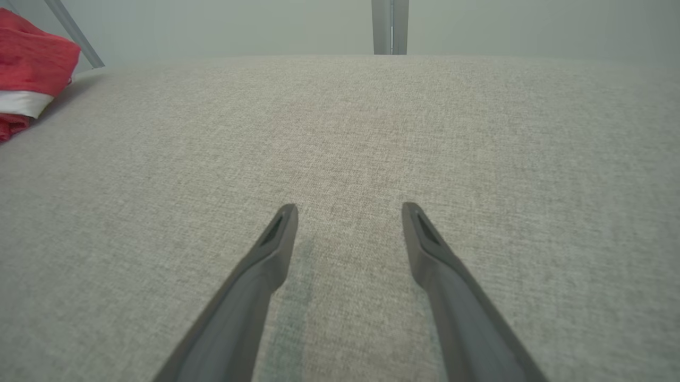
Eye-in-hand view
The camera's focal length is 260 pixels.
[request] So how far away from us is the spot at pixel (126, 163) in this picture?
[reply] Maybe 18.0 centimeters.
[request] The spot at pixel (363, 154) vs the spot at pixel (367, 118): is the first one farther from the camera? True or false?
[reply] false
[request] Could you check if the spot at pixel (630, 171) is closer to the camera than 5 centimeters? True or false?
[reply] false
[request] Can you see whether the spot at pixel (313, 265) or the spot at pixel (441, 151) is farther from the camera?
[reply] The spot at pixel (441, 151) sits farther back.
